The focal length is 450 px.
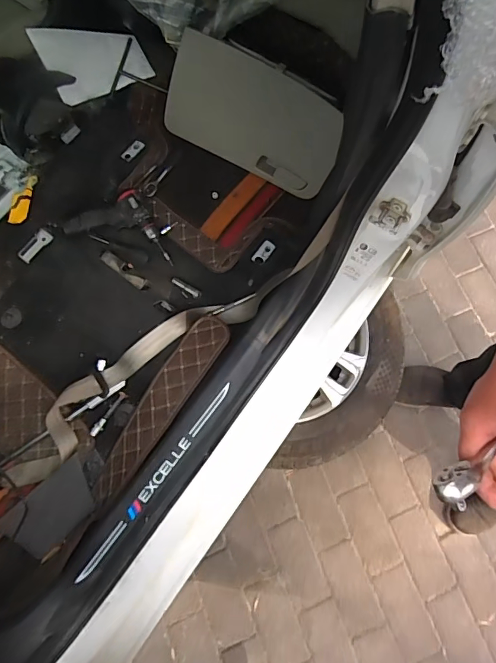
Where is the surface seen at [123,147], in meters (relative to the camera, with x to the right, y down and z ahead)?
(-0.307, -0.476, 1.077)

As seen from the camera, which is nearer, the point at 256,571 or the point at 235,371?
the point at 235,371

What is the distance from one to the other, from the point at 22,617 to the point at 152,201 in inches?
33.17

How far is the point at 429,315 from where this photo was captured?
1.303 meters

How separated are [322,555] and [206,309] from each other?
2.296 feet

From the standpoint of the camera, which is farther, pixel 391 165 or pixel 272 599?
pixel 272 599

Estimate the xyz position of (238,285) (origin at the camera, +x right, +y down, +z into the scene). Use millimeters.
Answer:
(-17, -129, 1069)

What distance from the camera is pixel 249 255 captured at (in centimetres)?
104.5

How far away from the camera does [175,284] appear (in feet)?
3.550

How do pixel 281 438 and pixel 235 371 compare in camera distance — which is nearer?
pixel 235 371

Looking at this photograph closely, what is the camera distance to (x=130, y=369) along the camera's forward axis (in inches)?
39.95

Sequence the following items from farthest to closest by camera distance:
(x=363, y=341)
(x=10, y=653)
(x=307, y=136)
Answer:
(x=363, y=341), (x=307, y=136), (x=10, y=653)

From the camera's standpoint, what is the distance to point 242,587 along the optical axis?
1.231m

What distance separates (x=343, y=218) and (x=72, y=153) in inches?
27.87

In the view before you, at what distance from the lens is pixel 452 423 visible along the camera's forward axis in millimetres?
1259

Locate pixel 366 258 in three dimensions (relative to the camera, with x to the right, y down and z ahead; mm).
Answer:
(222, -145, 787)

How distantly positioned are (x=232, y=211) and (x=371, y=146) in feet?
2.056

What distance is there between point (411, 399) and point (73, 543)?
33.20 inches

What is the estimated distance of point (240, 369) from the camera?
3.001 ft

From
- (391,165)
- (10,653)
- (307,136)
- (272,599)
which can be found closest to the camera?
(391,165)

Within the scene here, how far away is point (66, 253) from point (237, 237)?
0.407 meters

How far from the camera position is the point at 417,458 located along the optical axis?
1.256 metres

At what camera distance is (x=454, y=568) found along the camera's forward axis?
1.208 metres
